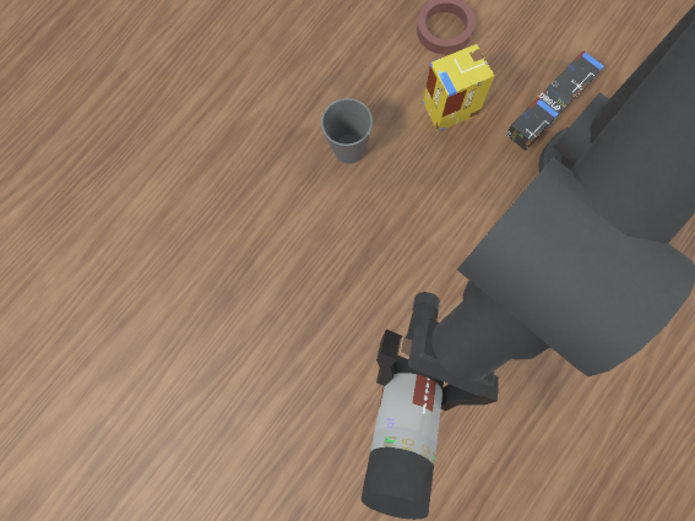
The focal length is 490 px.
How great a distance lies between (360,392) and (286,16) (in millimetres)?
698

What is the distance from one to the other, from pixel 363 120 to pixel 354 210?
0.487ft

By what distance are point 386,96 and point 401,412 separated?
1.992 ft

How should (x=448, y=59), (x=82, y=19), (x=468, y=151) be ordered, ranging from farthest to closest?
(x=82, y=19) > (x=468, y=151) > (x=448, y=59)

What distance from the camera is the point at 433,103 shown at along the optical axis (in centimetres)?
82.3

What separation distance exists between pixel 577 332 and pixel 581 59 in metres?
0.713

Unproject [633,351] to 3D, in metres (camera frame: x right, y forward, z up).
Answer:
(0.164, 0.282, -0.052)

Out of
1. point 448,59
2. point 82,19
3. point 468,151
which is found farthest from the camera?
point 82,19

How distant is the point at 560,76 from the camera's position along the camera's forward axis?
83.1 centimetres

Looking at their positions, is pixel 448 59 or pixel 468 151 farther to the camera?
pixel 468 151

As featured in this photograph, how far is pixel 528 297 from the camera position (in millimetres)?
304

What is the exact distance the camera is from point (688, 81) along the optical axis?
28.6 cm

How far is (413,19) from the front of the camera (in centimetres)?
91.1

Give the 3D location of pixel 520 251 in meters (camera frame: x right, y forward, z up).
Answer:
(0.104, 0.295, 0.005)

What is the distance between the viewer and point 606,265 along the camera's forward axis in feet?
0.929

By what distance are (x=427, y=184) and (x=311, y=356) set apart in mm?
348

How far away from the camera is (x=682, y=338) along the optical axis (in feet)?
2.527

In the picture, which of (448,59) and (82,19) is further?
(82,19)

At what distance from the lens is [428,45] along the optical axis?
0.887 meters

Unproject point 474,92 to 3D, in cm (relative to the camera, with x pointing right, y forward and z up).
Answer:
(20.1, 77.3, 26.5)

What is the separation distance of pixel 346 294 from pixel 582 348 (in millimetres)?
533

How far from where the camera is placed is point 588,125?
692mm
